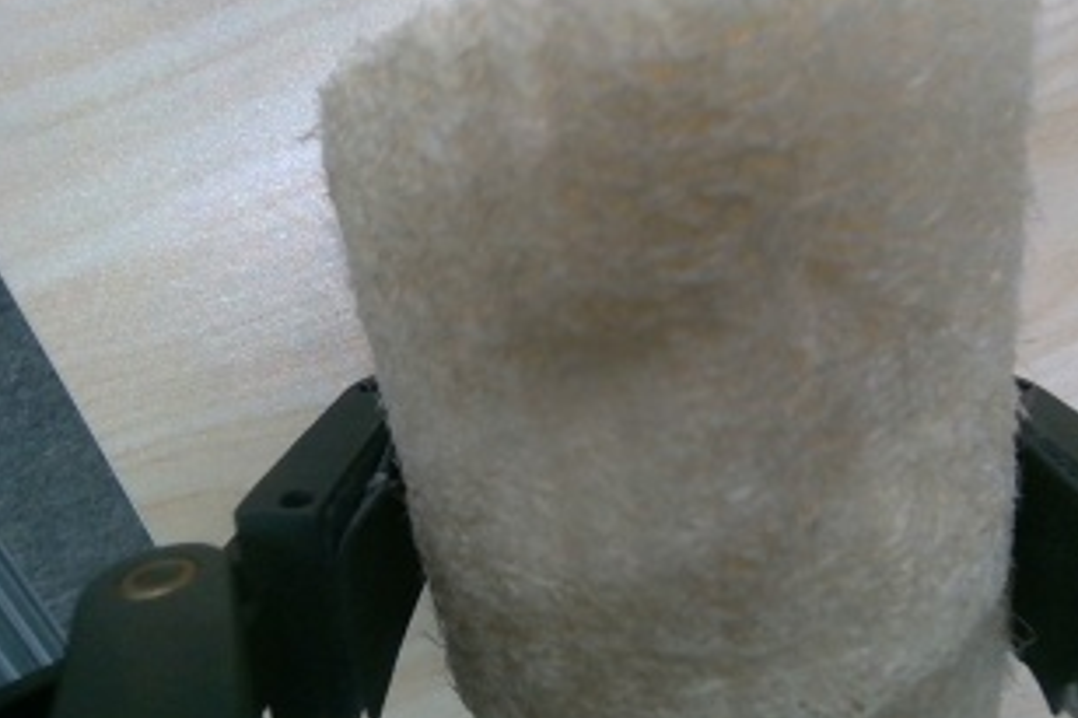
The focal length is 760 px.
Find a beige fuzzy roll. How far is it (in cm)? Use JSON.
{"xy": [694, 380], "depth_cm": 5.5}
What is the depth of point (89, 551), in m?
0.85
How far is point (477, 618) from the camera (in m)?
0.07
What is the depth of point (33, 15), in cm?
10.1
